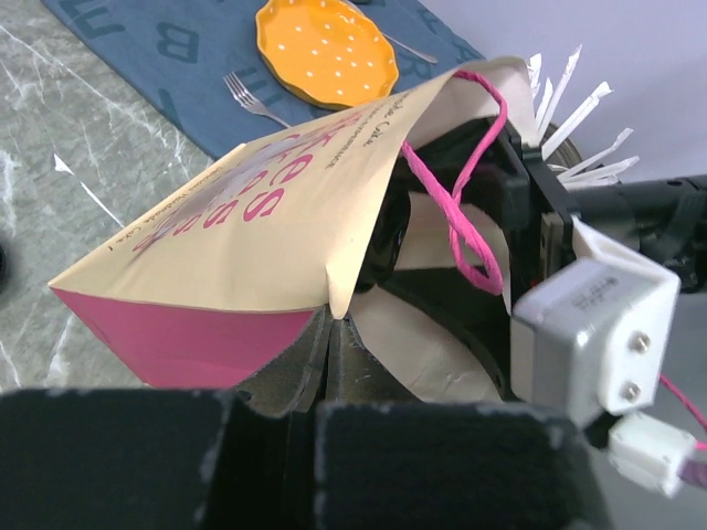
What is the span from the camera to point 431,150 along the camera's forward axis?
238 millimetres

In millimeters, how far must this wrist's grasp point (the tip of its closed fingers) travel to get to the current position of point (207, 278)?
66

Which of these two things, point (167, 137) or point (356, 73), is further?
point (356, 73)

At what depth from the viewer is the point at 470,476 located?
3.0cm

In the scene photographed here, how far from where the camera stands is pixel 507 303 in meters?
0.240

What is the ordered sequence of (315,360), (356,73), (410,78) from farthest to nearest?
1. (410,78)
2. (356,73)
3. (315,360)

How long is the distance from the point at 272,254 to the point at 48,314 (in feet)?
0.967

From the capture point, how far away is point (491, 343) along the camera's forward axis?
223 mm

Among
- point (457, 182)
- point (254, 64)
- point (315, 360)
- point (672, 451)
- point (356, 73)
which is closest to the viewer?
point (315, 360)

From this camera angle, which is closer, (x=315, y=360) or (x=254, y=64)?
(x=315, y=360)

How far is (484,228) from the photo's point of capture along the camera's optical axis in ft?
0.729

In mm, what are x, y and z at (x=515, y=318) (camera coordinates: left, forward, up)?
(-52, 136, -16)

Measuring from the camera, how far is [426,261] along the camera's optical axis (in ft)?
0.954

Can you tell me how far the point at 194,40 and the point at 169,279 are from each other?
428mm

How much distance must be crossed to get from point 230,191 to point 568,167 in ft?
1.261

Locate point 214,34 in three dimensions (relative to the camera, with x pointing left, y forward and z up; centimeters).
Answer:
(16.7, 52.1, 28.3)

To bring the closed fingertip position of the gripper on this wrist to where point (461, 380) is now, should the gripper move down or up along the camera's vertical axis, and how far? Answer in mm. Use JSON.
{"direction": "down", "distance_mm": 56}

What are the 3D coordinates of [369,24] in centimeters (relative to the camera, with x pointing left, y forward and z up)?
(-2.5, 61.4, 34.8)

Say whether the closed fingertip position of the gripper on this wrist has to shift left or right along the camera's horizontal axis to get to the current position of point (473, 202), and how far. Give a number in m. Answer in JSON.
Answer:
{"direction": "right", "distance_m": 0.062}

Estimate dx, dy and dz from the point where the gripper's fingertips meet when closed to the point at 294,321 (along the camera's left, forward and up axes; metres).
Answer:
(0.015, 0.011, -0.002)

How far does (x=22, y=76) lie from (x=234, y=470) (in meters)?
0.536

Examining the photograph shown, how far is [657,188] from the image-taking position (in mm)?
194

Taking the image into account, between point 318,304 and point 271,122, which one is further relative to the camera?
point 271,122

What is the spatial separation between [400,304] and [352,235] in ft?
0.528

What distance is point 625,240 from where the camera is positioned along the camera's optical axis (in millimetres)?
186

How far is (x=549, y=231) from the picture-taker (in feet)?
0.559

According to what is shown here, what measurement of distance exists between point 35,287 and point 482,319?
35.7cm
